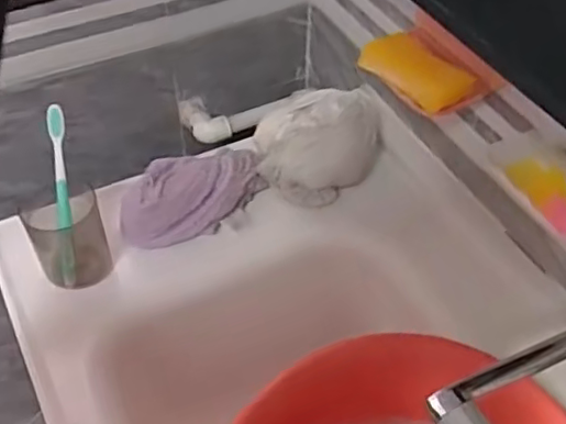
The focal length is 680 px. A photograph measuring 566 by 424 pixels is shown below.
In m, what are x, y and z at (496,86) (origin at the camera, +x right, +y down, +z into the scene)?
(0.219, -0.129, 0.694)

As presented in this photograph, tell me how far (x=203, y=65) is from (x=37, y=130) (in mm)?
255

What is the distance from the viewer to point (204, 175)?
76.9 centimetres

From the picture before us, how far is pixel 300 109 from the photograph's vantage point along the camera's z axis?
0.83 meters

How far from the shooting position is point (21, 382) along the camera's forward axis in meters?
1.28

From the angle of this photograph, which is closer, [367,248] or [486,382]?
[486,382]

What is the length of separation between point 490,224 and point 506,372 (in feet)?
1.19

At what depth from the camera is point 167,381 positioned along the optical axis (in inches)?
30.62

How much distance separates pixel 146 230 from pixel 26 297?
0.14 meters

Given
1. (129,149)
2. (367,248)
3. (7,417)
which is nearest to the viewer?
(367,248)

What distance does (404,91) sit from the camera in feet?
2.31

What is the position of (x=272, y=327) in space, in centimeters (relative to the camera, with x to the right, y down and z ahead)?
(-1.3, 13.7, 80.2)

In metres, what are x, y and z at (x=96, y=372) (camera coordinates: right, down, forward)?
(-0.201, 0.173, 0.736)

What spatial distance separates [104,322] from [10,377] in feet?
2.17

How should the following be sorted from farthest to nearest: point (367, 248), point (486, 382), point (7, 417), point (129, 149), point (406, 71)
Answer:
point (7, 417) > point (129, 149) > point (367, 248) > point (406, 71) > point (486, 382)

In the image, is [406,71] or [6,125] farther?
[6,125]

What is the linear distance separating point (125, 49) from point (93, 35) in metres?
0.05

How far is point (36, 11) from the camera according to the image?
850mm

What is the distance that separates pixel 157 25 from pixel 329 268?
42.2 centimetres

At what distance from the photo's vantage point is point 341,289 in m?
0.81

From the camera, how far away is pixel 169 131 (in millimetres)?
1056

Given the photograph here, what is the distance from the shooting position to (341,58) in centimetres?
108.4

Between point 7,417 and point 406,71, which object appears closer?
point 406,71
